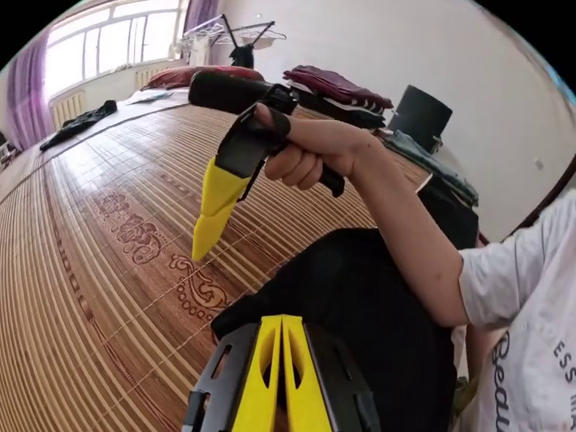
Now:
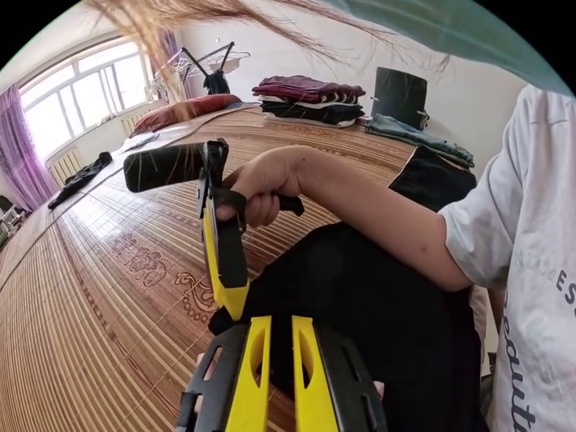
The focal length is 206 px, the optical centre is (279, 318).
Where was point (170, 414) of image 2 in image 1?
[154, 417]
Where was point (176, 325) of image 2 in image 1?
[168, 316]
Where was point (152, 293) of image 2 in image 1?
[141, 272]
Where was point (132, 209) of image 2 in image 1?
[130, 167]
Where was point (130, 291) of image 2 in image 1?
[115, 265]
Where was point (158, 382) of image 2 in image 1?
[142, 380]
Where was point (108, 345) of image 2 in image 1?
[83, 326]
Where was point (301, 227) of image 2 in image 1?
[314, 232]
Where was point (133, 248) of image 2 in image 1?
[124, 213]
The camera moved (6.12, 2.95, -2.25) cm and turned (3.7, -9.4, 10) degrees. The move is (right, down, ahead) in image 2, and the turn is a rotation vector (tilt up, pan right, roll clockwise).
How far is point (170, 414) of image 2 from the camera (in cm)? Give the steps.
Same point in image 1: (154, 417)
Lens distortion: too large to triangulate
Estimated depth ≈ 26.2 cm
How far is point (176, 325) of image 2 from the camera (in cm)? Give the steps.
Same point in image 1: (168, 316)
Lens distortion: too large to triangulate
Estimated depth ≈ 33.0 cm
